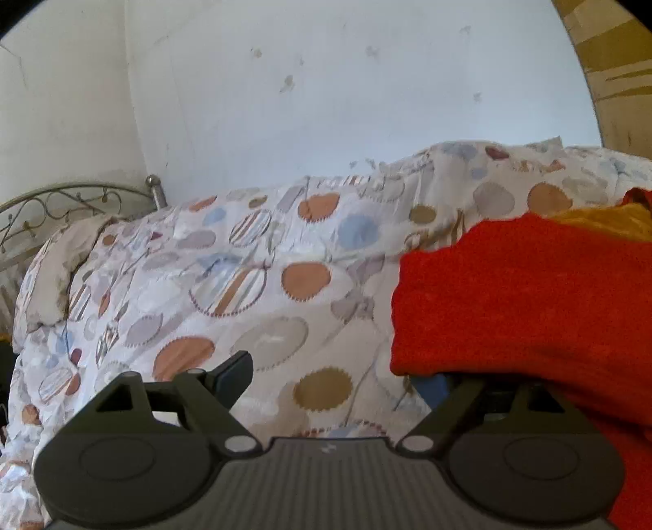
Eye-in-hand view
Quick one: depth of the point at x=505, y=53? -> 0.814 m
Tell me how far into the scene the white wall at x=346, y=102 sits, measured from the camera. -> 1.090 m
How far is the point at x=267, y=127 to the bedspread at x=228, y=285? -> 1.159 m
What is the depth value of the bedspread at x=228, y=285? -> 0.300 m
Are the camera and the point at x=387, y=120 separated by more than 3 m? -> no
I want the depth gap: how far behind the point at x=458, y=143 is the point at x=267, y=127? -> 0.781 m
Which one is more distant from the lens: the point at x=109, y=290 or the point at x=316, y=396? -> the point at x=109, y=290
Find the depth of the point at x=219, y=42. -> 1.068 m
